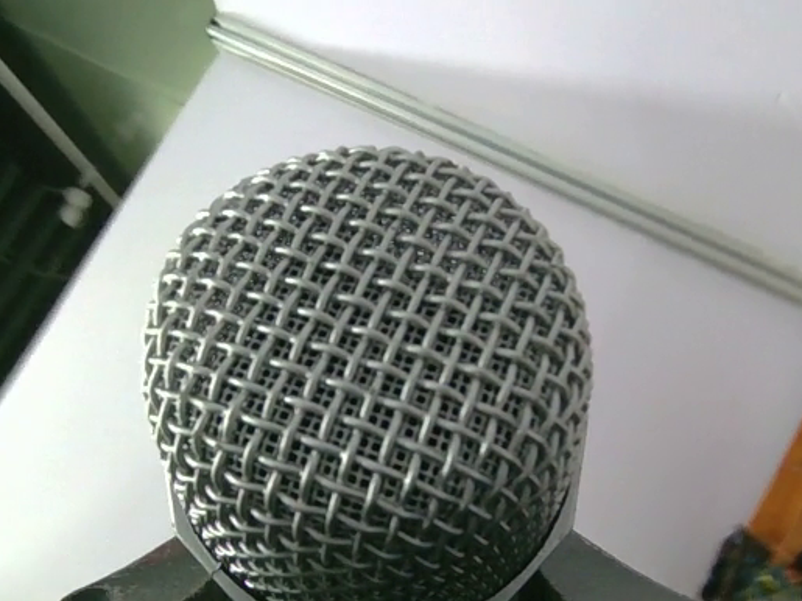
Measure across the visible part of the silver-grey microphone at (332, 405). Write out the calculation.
Real span ≈ 4.9 cm
Endpoints: (158, 447), (588, 344)
Apparent span = √((588 − 158)² + (447 − 344)²) = 442 px
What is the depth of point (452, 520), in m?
0.069
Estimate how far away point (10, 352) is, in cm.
256.8
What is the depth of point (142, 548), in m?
0.805
